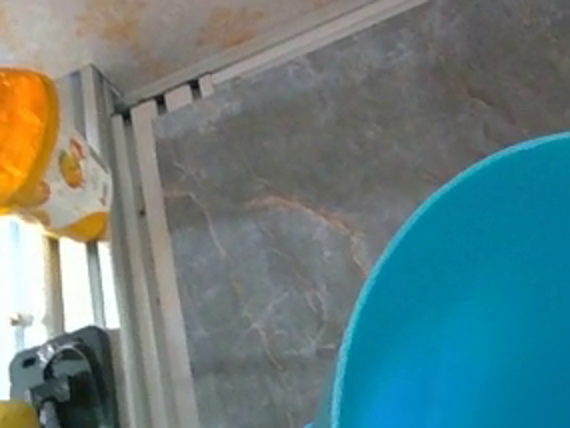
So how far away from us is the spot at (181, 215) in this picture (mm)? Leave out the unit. 528
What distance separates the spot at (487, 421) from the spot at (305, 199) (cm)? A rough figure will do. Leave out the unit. 36
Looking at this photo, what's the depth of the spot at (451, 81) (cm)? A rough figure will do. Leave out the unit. 49
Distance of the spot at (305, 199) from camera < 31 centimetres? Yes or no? no
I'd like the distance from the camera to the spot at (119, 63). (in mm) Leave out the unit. 621
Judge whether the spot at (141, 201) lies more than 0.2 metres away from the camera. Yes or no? yes
